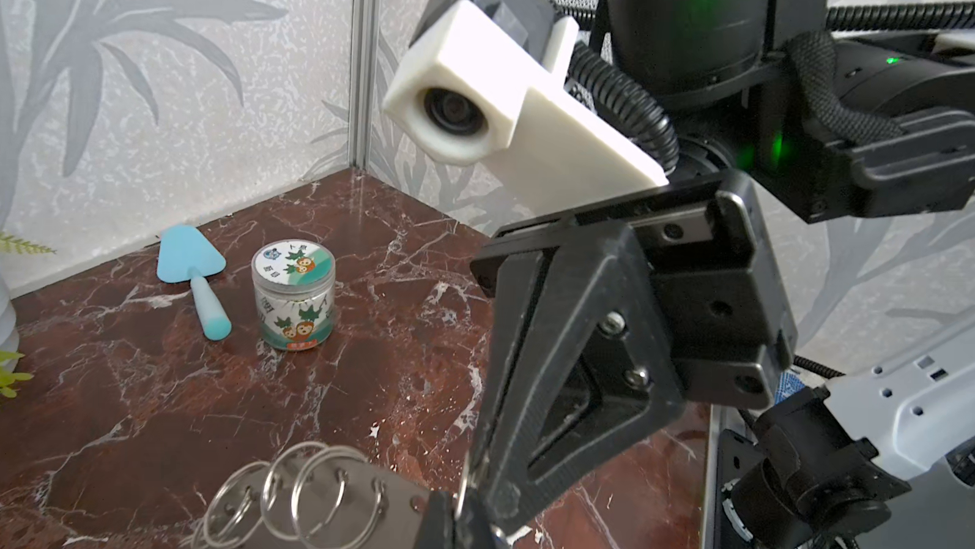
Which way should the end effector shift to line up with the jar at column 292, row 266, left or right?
left
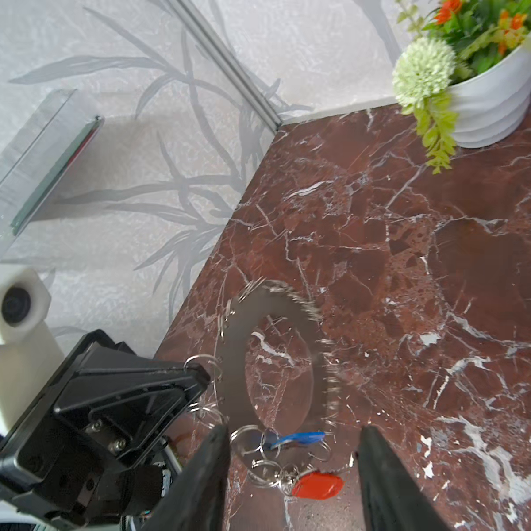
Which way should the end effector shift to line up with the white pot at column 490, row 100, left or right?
right
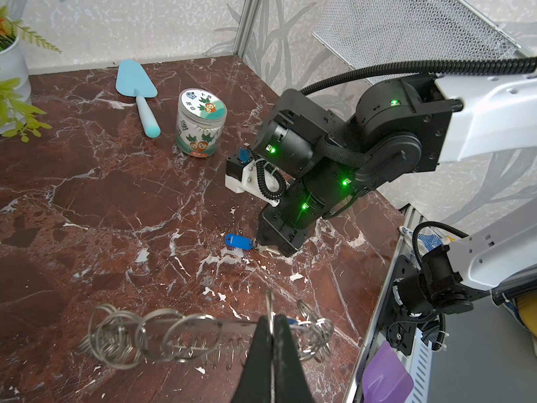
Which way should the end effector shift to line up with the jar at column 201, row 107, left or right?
left
